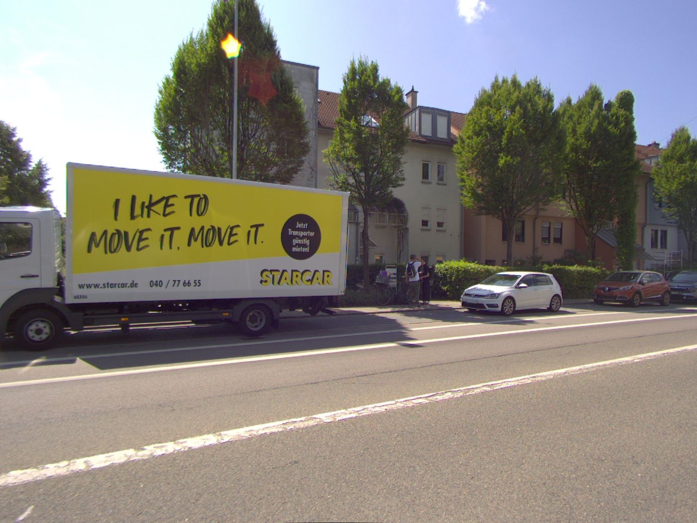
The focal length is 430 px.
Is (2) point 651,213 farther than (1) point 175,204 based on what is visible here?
Yes

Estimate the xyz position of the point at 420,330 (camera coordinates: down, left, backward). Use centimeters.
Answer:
(161, -173, -1041)

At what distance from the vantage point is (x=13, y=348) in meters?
7.71

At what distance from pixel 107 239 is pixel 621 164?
26.3 meters

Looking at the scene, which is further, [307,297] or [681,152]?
[681,152]

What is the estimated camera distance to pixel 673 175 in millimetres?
30245

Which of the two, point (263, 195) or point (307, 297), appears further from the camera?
point (307, 297)

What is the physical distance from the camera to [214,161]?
1372 centimetres

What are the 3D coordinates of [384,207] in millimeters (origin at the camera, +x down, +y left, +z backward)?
(-2889, -1952, -24059)

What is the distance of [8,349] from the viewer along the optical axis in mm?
7617

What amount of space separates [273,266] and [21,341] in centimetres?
499

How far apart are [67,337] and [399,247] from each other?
18951mm

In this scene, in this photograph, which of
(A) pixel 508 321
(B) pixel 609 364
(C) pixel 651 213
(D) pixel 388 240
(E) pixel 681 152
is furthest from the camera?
(C) pixel 651 213

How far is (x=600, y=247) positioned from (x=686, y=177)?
741cm

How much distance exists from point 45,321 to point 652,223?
4112cm

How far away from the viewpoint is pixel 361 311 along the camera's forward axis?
46.2 feet

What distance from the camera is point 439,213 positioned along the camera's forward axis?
2704cm

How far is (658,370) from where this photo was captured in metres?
6.23

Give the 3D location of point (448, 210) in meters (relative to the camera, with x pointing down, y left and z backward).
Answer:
(-3.08, -6.27, -27.22)

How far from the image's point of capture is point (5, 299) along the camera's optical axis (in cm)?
751

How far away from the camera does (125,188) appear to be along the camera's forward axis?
8.30m

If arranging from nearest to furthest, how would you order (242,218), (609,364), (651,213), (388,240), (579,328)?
1. (609,364)
2. (242,218)
3. (579,328)
4. (388,240)
5. (651,213)

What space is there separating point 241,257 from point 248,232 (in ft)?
1.89
